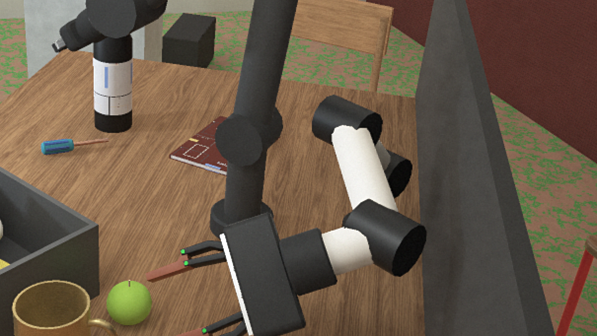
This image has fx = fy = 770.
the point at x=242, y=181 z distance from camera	118.8 centimetres.
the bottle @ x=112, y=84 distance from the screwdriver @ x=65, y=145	15.2 centimetres.
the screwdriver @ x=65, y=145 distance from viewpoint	141.0 centimetres.
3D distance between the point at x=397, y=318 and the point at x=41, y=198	53.5 centimetres.
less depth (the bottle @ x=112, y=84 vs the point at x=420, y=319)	The point at x=420, y=319.
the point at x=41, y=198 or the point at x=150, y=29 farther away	The point at x=150, y=29.
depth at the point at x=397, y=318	111.2 centimetres.
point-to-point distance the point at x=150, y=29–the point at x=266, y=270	191.6 centimetres.
